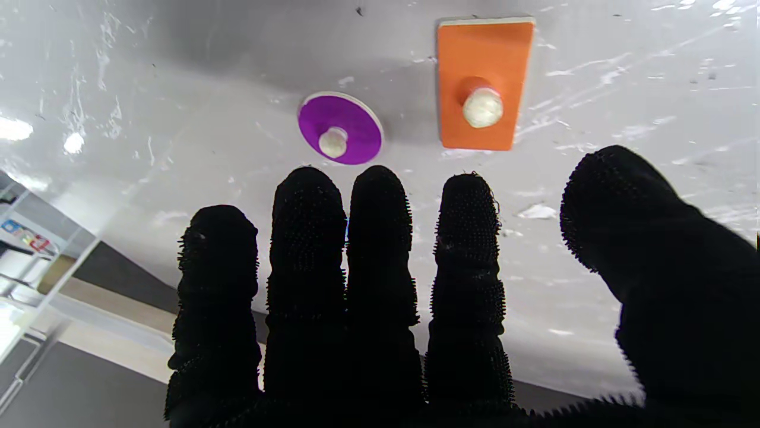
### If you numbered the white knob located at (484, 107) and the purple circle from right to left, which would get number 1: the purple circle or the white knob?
the white knob

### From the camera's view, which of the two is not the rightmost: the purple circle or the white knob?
the purple circle

